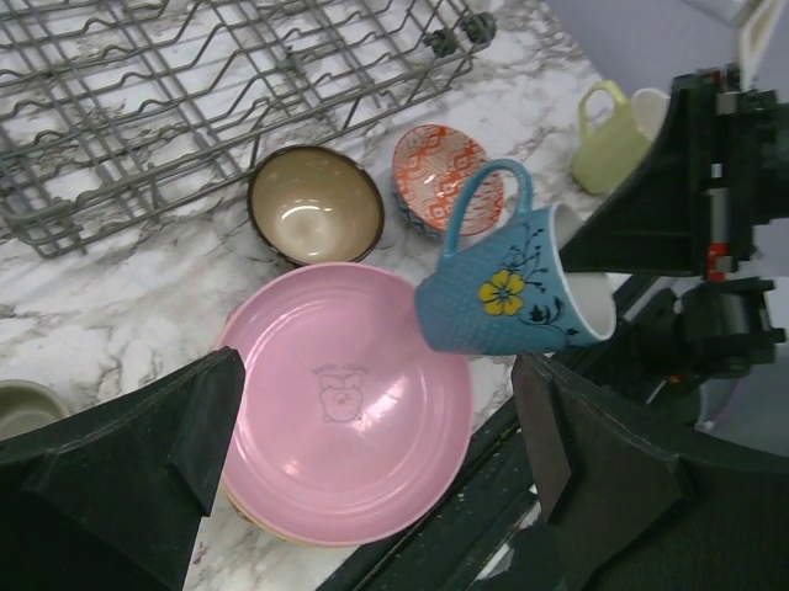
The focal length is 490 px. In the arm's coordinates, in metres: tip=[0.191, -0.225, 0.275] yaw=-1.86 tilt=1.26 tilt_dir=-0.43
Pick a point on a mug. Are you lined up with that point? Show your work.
Mug: pixel (499, 296)
Going straight down, the gripper lands at: (271, 429)
Offset right in the image: about 0.091 m
Offset up in the image: about 0.058 m
Image right, in the arm's axes = (cos(yaw), sin(yaw)) = (cos(-1.86), sin(-1.86)) = (-0.285, -0.958)
Image up, in the arm's axes = (-sin(yaw), cos(yaw)) = (0.958, -0.285)
Move = offset right * image right + offset up * image up = 0.091 * (-0.285, -0.958) + 0.058 * (0.958, -0.285) = (0.030, -0.104) m
Goal = tip + move = (0.191, -0.225) + (0.030, -0.104) = (0.221, -0.329) m
Distance to move = sqrt(0.030^2 + (-0.104)^2) = 0.108 m
Lined up (within 0.02 m)? 0.108 >= 0.02, so no
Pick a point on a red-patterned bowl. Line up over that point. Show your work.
Red-patterned bowl: pixel (434, 160)
Going straight down, the gripper lands at: (271, 429)
Offset right in the image: about 0.143 m
Offset up in the image: about 0.276 m
Image right, in the arm's axes = (cos(yaw), sin(yaw)) = (cos(-1.86), sin(-1.86)) = (-0.285, -0.958)
Image up, in the arm's axes = (-sin(yaw), cos(yaw)) = (0.958, -0.285)
Move = offset right * image right + offset up * image up = 0.143 * (-0.285, -0.958) + 0.276 * (0.958, -0.285) = (0.224, -0.216) m
Goal = tip + move = (0.191, -0.225) + (0.224, -0.216) = (0.415, -0.441) m
Distance to move = sqrt(0.224^2 + (-0.216)^2) = 0.311 m
Lined up to begin with (within 0.02 m)? 0.311 >= 0.02, so no
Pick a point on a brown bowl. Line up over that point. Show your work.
Brown bowl: pixel (316, 206)
Going straight down, the gripper lands at: (271, 429)
Offset right in the image: about 0.026 m
Offset up in the image: about 0.201 m
Image right, in the arm's axes = (cos(yaw), sin(yaw)) = (cos(-1.86), sin(-1.86)) = (-0.285, -0.958)
Image up, in the arm's axes = (-sin(yaw), cos(yaw)) = (0.958, -0.285)
Move = offset right * image right + offset up * image up = 0.026 * (-0.285, -0.958) + 0.201 * (0.958, -0.285) = (0.185, -0.082) m
Goal = tip + move = (0.191, -0.225) + (0.185, -0.082) = (0.376, -0.307) m
Distance to move = sqrt(0.185^2 + (-0.082)^2) = 0.202 m
Lined up to begin with (within 0.02 m)? 0.202 >= 0.02, so no
